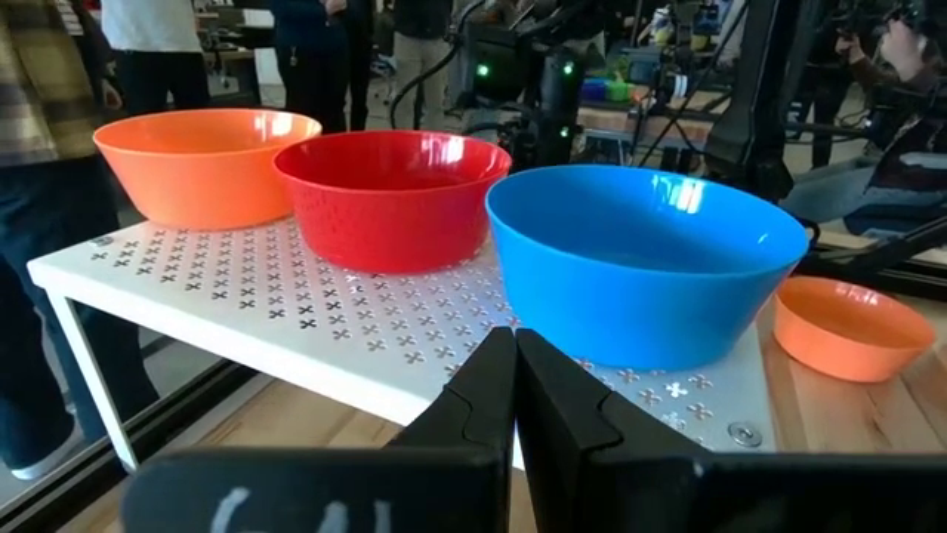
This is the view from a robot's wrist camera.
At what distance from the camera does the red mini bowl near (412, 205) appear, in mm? 215
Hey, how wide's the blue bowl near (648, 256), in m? 0.095
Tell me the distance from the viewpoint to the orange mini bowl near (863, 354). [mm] 406
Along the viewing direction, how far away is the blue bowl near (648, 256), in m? 0.246
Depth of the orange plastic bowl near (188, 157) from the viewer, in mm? 239
